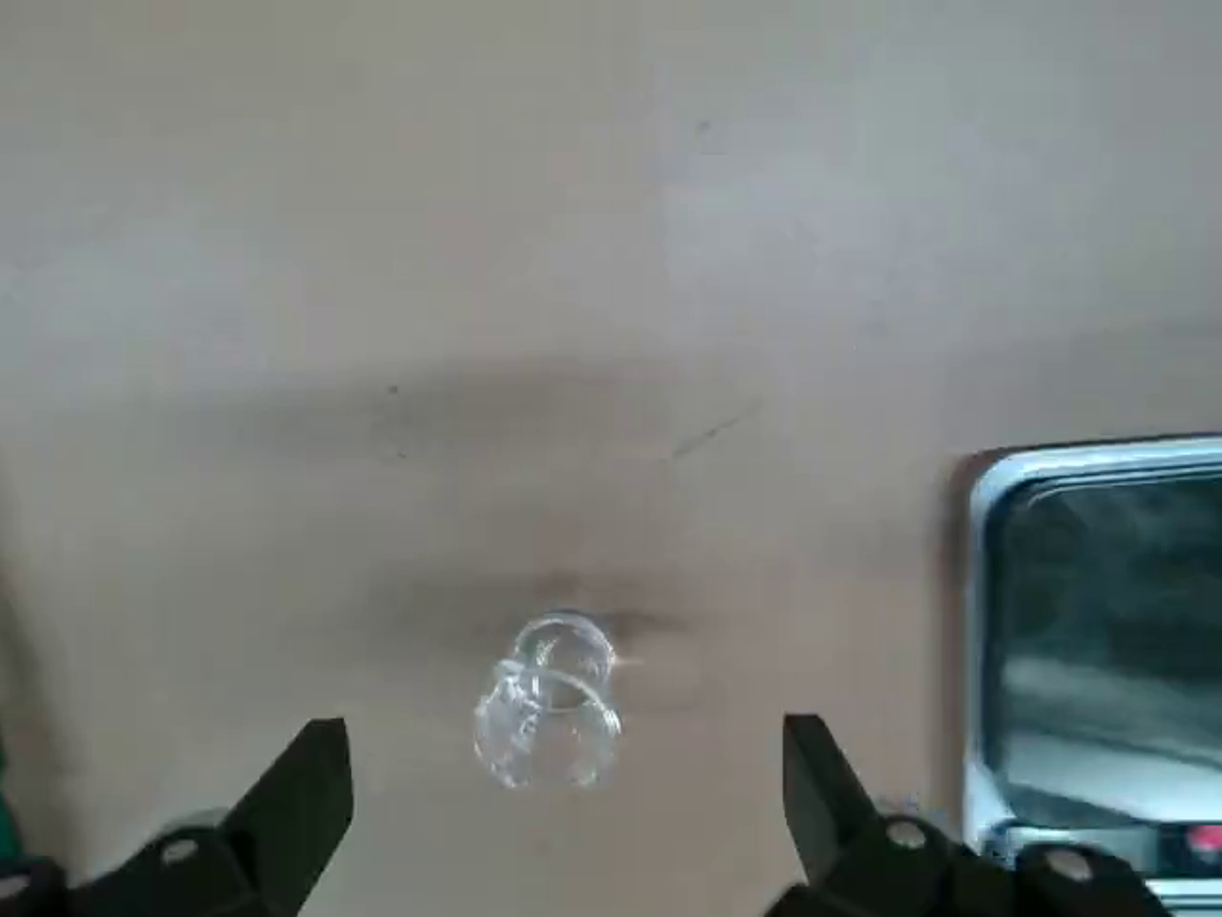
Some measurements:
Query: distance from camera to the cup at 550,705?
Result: 31.9 centimeters.
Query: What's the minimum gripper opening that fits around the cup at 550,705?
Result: 5.7 centimeters.
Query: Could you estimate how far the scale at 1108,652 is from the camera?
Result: 27.2 centimeters.
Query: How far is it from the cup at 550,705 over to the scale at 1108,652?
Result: 21.9 centimeters.
